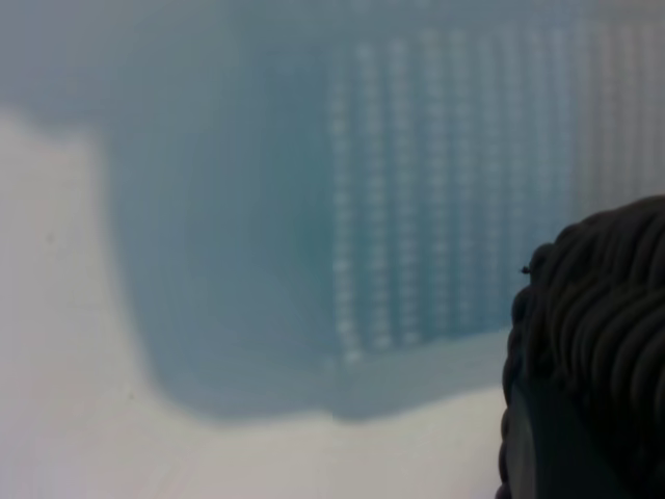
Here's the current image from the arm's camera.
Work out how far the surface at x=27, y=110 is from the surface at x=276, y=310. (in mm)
approx. 100 mm

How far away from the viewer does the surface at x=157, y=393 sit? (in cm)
approx. 18.9 cm

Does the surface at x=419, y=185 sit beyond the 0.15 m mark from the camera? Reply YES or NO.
YES

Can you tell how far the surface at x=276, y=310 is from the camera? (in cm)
approx. 19.6 cm

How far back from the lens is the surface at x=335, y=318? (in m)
approx. 0.205 m

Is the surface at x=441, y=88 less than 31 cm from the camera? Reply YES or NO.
YES

